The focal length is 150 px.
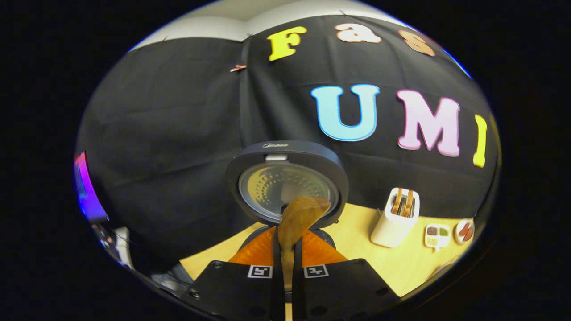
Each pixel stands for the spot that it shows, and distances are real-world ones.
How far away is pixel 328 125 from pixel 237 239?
0.700 m

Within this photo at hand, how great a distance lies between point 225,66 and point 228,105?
365mm

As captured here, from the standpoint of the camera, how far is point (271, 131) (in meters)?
0.783

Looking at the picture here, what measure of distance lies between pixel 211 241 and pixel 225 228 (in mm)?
279

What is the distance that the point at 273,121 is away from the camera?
2.364 ft

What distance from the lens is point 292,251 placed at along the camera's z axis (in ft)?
0.305

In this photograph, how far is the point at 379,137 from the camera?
1.773 feet

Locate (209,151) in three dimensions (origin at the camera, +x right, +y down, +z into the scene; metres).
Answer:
(-0.483, -0.089, 0.808)

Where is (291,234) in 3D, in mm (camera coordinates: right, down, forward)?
(4, 64, 103)

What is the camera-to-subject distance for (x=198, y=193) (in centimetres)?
89.0

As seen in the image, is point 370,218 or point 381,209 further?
point 381,209

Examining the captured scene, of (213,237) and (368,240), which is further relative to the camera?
(213,237)

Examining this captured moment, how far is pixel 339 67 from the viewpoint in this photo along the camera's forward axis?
0.496 m

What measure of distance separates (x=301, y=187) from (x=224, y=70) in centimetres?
99.0

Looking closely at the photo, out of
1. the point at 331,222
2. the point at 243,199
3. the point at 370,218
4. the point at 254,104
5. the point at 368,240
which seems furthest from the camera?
the point at 254,104

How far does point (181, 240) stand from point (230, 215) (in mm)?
567

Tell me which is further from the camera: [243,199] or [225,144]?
[225,144]

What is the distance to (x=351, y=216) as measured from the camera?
1.848 feet

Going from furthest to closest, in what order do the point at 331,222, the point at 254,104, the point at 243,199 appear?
the point at 254,104 > the point at 243,199 > the point at 331,222

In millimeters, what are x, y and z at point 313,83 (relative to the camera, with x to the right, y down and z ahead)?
(135, -455, 595)

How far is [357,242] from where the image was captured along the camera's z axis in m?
0.402

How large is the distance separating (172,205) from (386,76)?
1550mm

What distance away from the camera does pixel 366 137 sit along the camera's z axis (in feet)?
1.885
